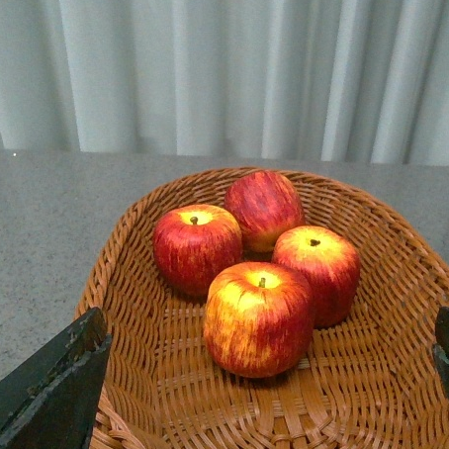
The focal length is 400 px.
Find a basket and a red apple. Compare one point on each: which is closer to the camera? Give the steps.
Basket: at (363, 398), depth ~ 24.3 cm
Red apple: at (196, 236), depth ~ 29.2 cm
Compare the depths: 24.3 < 29.2
Closer to the camera: basket
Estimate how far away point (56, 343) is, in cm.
8.1
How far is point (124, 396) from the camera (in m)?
0.20
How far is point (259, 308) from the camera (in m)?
0.23
